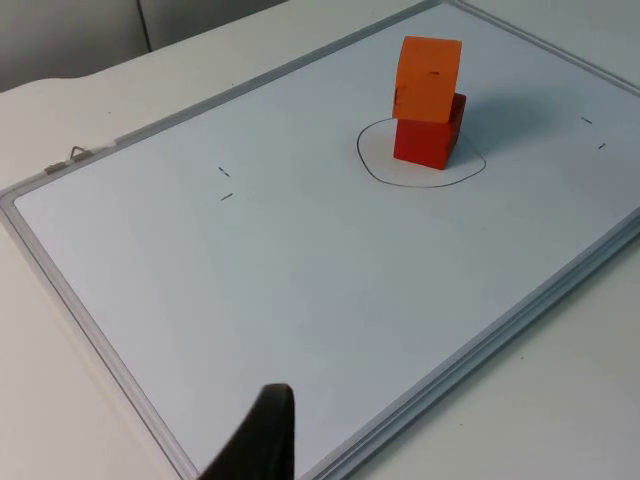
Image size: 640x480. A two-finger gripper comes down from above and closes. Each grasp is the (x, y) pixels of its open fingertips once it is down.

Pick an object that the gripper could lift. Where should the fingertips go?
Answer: [[385, 81], [467, 91]]

